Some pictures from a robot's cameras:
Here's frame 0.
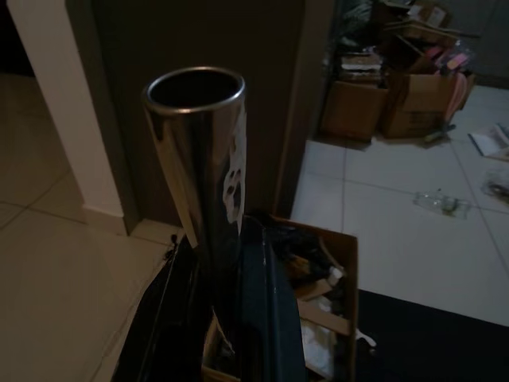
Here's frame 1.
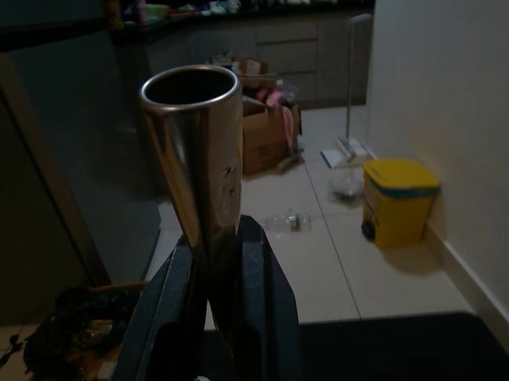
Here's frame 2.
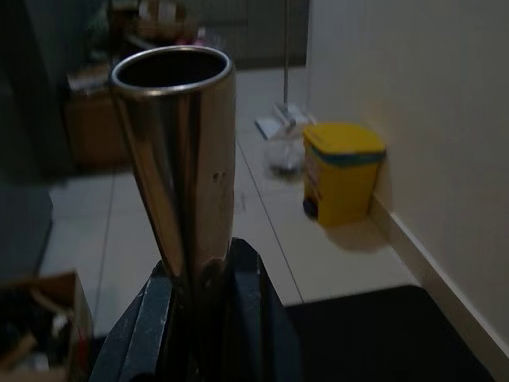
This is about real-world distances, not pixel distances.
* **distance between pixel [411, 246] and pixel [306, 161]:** 410 mm
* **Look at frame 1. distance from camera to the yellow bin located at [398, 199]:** 1079 mm
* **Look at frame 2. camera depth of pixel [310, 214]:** 1348 mm
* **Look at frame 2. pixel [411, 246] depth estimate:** 1127 mm
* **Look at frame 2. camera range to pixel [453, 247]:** 964 mm
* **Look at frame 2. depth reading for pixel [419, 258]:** 1088 mm
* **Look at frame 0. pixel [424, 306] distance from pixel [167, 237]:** 804 mm
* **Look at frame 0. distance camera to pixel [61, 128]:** 827 mm
